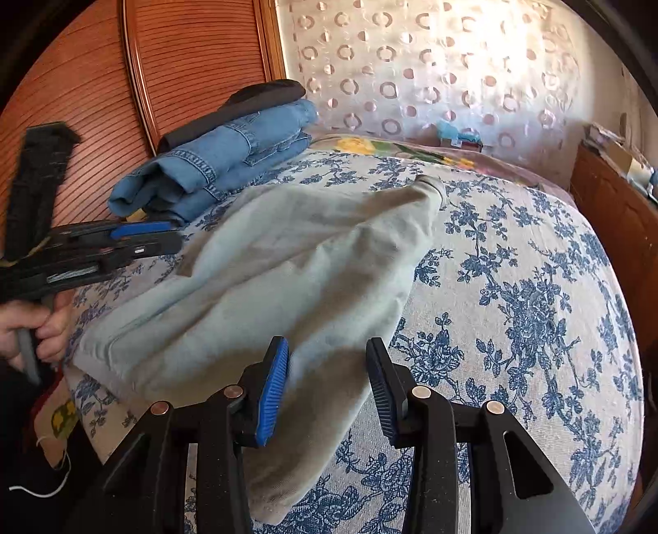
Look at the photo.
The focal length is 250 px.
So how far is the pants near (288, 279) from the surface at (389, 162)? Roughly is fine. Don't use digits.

twenty-seven centimetres

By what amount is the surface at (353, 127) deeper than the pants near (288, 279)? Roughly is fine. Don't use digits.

one hundred seventy centimetres

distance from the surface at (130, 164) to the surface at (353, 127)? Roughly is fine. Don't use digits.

one hundred seventy-seven centimetres

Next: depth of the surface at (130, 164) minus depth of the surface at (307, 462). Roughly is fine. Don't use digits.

fifty-one centimetres

